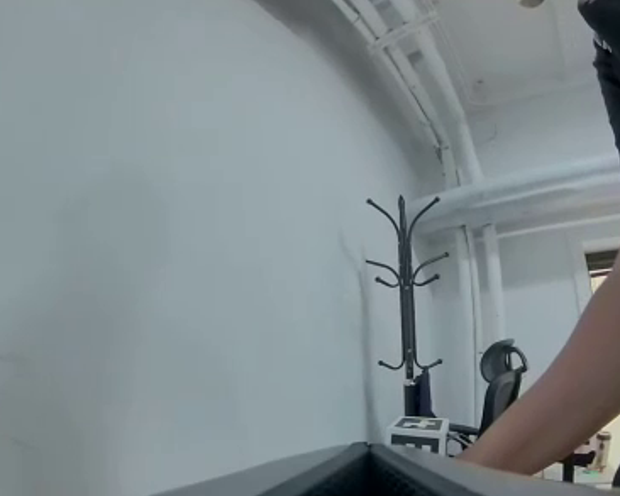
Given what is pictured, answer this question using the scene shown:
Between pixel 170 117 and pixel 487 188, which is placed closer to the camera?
pixel 170 117

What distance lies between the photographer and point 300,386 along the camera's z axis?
76.0 cm

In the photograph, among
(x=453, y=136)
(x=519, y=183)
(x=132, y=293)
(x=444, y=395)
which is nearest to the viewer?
(x=132, y=293)

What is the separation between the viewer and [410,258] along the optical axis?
987mm

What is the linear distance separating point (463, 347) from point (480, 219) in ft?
2.984

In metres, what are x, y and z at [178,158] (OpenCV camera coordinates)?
(-0.361, -0.256, 0.709)

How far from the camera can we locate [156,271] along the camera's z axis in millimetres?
589

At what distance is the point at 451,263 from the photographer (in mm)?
1861

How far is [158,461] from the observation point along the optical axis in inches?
16.39

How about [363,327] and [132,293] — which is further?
[363,327]

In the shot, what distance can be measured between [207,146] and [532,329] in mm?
2044

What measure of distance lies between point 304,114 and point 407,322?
1.016m

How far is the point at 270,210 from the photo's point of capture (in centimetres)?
89.4

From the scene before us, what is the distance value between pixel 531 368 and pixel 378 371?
118.3cm

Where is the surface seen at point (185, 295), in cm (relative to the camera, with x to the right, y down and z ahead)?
(-31.0, 10.4, 61.8)

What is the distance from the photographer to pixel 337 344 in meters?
0.940

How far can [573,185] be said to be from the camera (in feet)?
3.390

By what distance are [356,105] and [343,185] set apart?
721 millimetres

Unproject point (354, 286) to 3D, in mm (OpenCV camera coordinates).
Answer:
(197, 170, 1118)

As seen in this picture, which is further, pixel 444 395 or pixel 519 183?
pixel 444 395

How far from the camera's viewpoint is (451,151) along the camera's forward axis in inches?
74.31

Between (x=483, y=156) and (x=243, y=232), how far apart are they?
76.63 inches

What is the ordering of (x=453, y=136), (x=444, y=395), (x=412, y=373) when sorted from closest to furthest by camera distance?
(x=412, y=373), (x=444, y=395), (x=453, y=136)
